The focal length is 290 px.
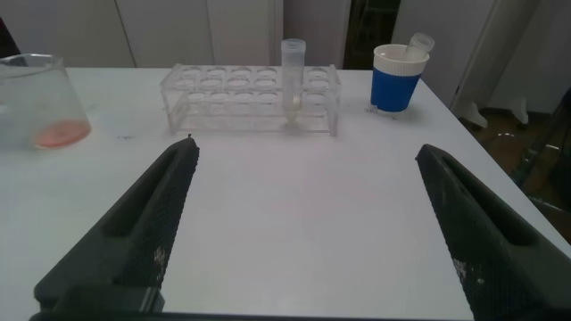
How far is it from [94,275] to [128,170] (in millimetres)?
329

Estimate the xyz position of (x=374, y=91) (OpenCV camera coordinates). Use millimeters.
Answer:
(142, -113, 451)

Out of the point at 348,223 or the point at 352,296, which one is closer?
the point at 352,296

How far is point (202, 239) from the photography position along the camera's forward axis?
11.01 inches

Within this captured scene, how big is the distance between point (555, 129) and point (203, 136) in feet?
3.667

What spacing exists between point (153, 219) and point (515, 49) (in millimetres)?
2122

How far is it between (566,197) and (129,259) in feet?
5.546

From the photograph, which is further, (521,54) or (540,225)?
(521,54)

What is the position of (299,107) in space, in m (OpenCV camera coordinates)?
(0.022, -0.077, 0.396)

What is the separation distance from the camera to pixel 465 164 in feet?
1.192

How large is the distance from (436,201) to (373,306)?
0.161m

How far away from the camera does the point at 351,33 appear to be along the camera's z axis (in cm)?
284.3

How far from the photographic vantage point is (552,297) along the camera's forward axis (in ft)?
0.203

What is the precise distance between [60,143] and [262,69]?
29.7 cm

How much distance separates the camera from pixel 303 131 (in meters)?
0.419

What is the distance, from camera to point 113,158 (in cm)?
37.5

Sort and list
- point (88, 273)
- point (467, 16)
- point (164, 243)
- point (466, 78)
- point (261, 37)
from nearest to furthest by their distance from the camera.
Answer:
point (88, 273)
point (164, 243)
point (261, 37)
point (467, 16)
point (466, 78)

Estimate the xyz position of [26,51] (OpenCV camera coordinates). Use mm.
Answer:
(-1037, -455, 1155)

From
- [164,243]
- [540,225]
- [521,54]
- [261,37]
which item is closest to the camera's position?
[164,243]

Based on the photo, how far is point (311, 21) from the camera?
1.180m

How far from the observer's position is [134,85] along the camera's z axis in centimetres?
54.1

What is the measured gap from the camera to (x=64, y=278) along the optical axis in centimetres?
6.3

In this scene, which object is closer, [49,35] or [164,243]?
[164,243]
